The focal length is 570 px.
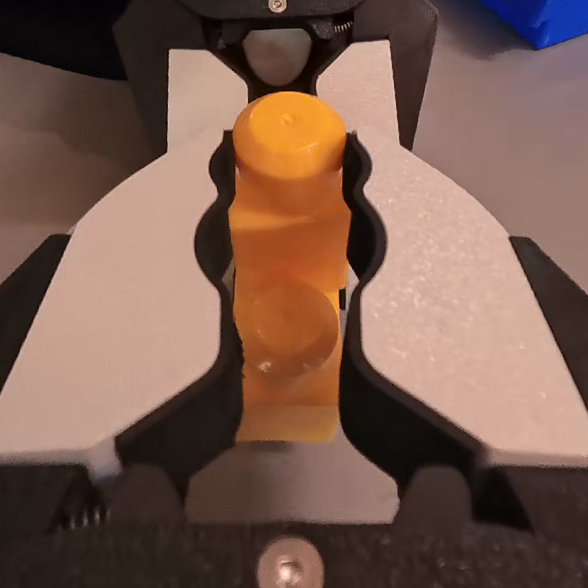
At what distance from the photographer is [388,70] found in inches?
6.84

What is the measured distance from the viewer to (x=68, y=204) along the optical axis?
0.859ft

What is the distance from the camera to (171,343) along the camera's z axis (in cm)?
7.8

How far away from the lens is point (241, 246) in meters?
0.141

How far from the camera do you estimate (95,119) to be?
286mm
